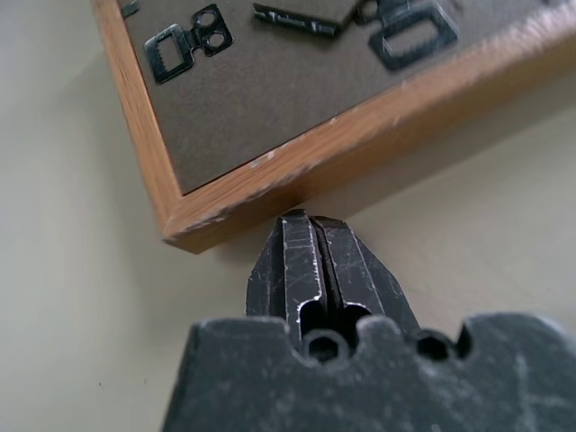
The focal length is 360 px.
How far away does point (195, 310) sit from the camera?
0.113m

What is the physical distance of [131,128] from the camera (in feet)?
0.361

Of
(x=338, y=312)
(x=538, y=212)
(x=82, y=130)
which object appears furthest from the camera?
(x=82, y=130)

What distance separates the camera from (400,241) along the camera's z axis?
10.0 centimetres

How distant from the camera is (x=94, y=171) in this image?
0.141 meters

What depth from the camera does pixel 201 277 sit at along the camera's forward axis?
0.379 feet

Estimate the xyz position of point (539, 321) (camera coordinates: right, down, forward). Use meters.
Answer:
(0.037, 0.015, 0.050)

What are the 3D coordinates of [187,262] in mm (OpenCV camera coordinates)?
(-32, 16, 119)

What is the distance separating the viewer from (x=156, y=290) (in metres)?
0.118

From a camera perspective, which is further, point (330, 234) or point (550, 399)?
point (330, 234)

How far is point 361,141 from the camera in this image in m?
0.090

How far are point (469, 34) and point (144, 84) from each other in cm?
9.7

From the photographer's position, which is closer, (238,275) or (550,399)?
(550,399)

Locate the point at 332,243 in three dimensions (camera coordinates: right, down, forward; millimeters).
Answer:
(12, 7, 84)

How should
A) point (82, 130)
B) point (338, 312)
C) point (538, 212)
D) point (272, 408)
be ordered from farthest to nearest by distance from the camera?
1. point (82, 130)
2. point (538, 212)
3. point (338, 312)
4. point (272, 408)

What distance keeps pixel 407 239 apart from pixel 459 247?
14mm

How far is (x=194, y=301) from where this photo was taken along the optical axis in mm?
114

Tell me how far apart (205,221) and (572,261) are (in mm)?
93

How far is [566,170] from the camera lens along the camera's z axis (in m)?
0.094

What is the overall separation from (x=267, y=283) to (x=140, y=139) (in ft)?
0.211

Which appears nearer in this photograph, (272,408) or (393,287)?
(272,408)
